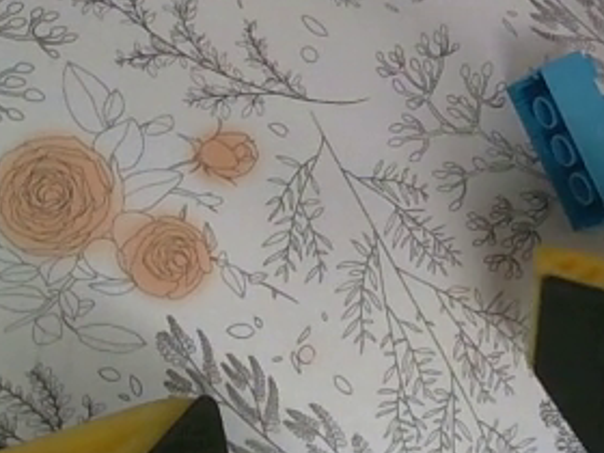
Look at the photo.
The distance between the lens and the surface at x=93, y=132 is 29.4 centimeters.
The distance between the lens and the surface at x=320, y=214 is 30.4 centimeters.
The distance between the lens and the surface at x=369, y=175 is 30.9 centimeters.
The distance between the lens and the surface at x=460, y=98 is 31.8 centimeters.
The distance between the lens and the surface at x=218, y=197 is 29.9 centimeters.
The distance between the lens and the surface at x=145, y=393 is 28.9 centimeters.
